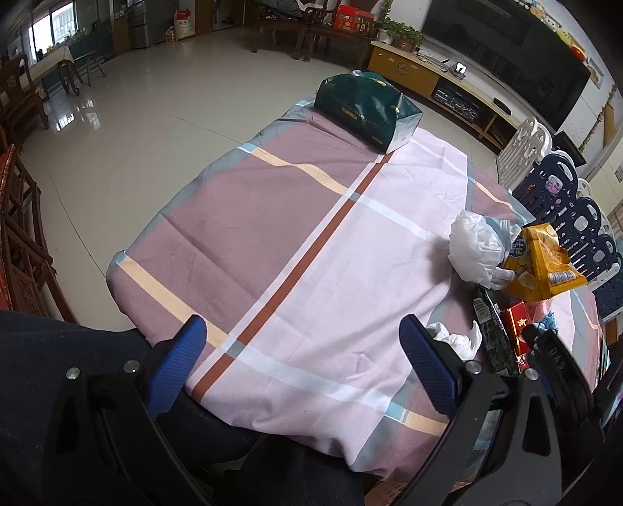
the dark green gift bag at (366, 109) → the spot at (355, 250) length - 224 millimeters
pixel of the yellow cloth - Yellow cloth not visible
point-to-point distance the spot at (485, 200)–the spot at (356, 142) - 254 millimeters
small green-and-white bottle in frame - 0
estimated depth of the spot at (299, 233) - 233 millimeters
